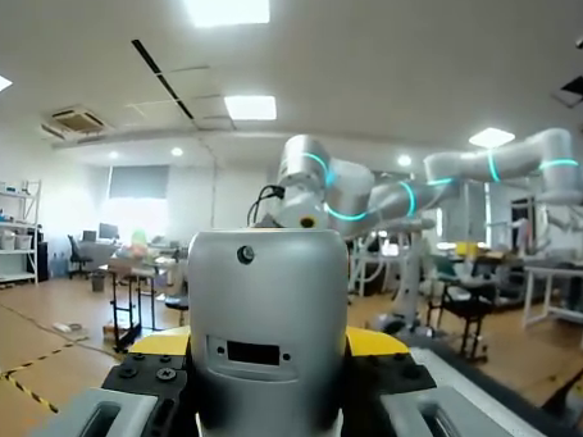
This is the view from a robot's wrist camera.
distance from camera to the probe at (268, 292), in meters?
0.07 meters.

Which is nearer in depth, the point at (454, 42) or the point at (190, 231)?
The point at (454, 42).

how far is the probe at (268, 292) from the point at (190, 231) in real life
(Unit: meters)
5.27 meters.

i need the depth for the point at (335, 124)
(Unit: meters)
3.68 meters.

Out of the point at (374, 250) and the point at (344, 39), which one is the farther away?
The point at (374, 250).

